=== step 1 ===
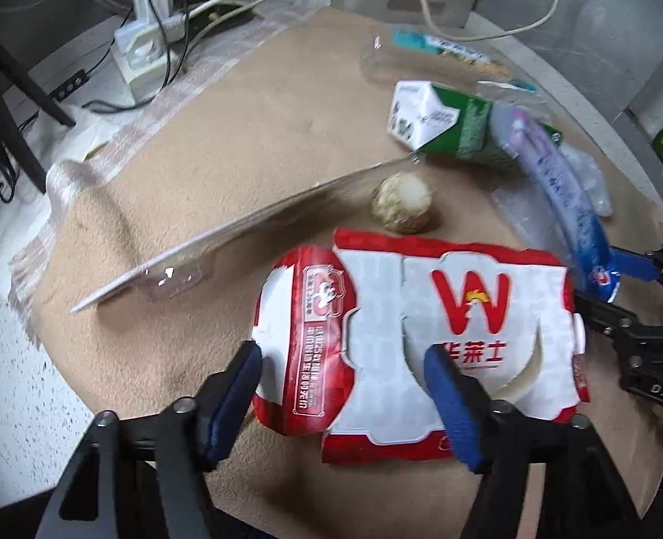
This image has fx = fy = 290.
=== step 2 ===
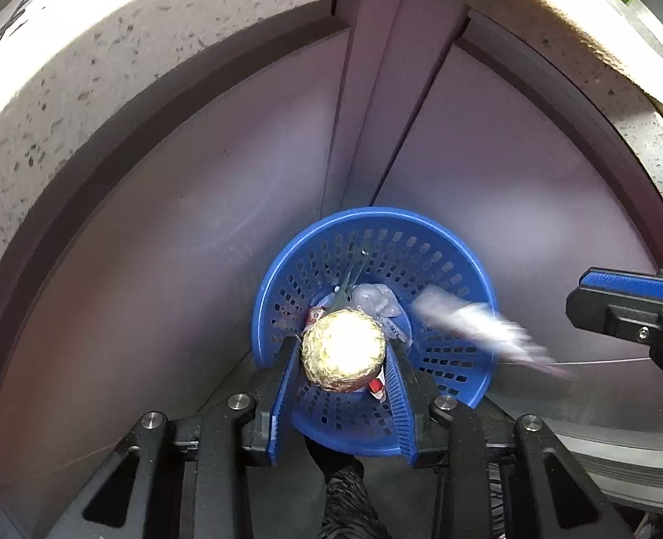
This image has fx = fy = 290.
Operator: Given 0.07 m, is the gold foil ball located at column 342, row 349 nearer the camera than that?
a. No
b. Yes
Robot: a
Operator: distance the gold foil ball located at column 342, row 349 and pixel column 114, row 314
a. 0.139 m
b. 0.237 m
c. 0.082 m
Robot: a
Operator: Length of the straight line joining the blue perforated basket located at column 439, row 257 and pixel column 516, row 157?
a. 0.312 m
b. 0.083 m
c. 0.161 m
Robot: c
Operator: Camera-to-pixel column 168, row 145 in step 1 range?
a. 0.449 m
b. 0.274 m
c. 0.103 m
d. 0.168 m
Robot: d
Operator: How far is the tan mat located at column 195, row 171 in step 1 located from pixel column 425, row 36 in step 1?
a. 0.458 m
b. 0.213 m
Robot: b
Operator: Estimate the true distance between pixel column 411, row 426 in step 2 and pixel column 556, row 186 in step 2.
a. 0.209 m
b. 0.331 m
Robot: a
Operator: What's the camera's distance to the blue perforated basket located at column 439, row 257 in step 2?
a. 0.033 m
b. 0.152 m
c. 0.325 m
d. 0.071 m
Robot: c
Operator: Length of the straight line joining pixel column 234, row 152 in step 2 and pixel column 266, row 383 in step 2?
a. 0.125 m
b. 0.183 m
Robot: a
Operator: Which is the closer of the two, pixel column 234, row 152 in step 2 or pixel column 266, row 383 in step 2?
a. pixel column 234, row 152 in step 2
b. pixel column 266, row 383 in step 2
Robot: b
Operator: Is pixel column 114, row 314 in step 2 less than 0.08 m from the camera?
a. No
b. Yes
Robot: a
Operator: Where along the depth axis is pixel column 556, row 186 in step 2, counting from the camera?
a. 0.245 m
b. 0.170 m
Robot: b
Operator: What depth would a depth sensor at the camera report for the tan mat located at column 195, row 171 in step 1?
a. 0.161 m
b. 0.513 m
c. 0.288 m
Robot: a
